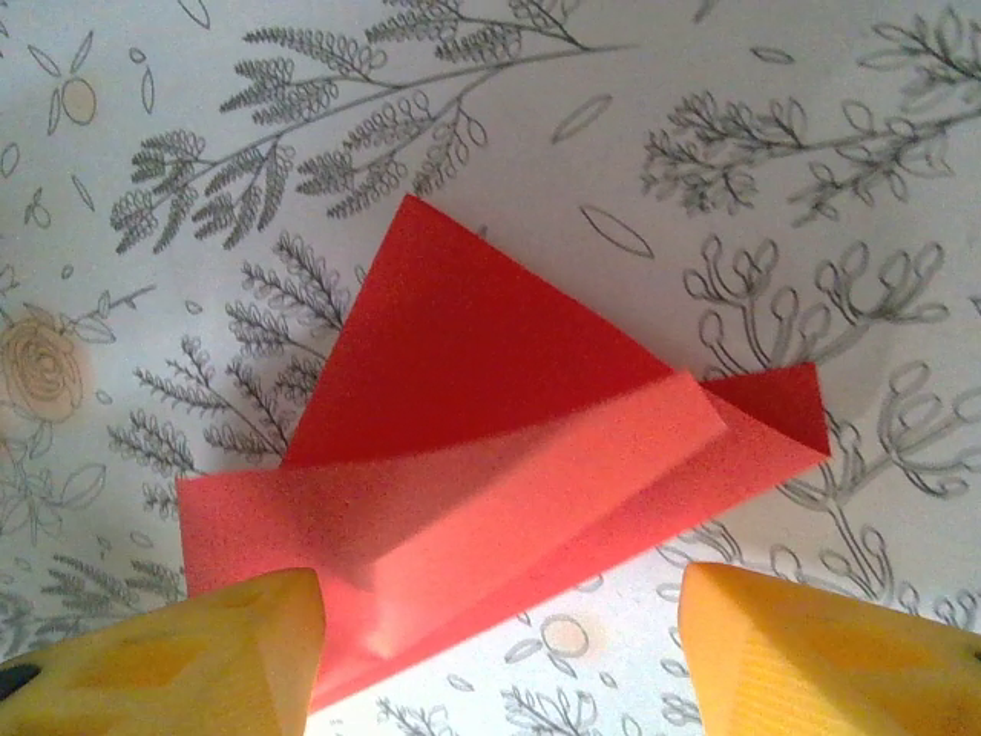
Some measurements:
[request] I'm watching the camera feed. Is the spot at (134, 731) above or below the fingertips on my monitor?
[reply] below
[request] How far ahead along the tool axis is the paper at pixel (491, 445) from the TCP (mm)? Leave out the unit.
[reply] 24
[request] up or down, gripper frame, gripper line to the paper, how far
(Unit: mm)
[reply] 13 up
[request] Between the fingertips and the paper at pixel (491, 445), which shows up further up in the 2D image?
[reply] the paper at pixel (491, 445)
